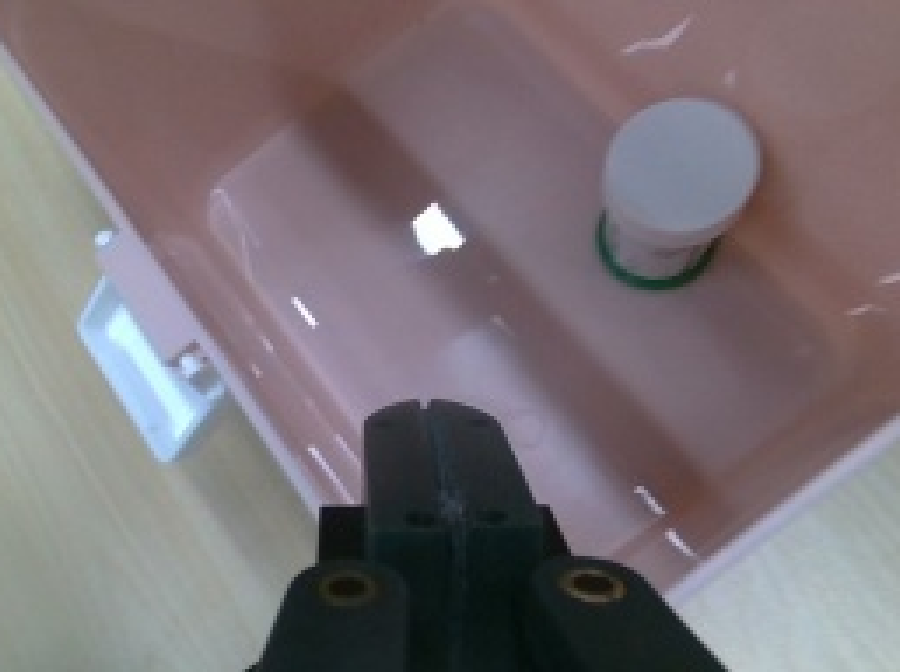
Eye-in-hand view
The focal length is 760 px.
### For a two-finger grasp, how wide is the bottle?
4 cm.

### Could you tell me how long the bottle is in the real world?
6 cm.

